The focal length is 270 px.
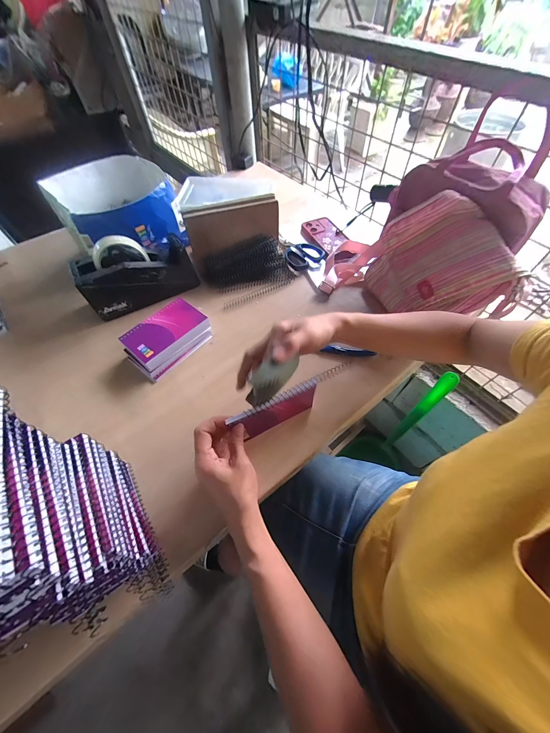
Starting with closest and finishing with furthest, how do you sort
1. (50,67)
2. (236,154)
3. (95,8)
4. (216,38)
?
(216,38)
(236,154)
(95,8)
(50,67)

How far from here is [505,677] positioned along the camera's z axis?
0.404 ft

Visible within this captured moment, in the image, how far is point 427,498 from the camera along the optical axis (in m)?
0.224

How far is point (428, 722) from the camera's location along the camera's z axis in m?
0.144

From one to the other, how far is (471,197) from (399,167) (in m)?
0.292

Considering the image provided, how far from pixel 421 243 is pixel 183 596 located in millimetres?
1368

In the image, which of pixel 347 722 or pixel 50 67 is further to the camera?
pixel 50 67

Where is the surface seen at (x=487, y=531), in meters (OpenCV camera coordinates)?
(0.143, 0.111, 0.172)

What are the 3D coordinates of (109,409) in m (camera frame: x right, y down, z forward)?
(-0.264, 0.070, 0.430)

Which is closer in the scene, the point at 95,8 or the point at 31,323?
the point at 31,323

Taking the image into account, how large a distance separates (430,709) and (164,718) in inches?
53.54

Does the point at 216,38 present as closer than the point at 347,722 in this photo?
No

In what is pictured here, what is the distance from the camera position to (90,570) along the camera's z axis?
0.698ft

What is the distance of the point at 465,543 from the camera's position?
177mm

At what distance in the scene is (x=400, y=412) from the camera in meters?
1.006

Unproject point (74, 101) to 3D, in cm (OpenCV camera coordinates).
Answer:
(-119.5, -157.3, 166.5)

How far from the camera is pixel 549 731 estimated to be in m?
0.103

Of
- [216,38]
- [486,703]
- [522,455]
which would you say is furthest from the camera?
[216,38]

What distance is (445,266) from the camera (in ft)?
1.436

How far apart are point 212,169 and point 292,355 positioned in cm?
136.2

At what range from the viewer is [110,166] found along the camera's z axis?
2.059 ft

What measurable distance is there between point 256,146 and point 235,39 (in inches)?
9.91

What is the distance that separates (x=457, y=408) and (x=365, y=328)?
2.097 feet
